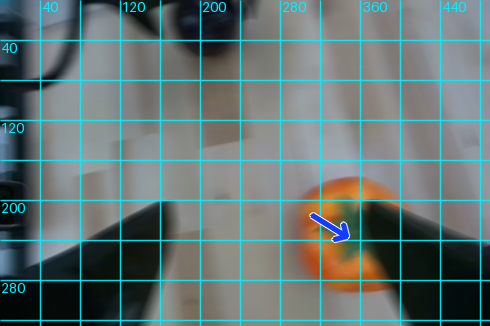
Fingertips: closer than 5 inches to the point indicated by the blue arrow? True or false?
true

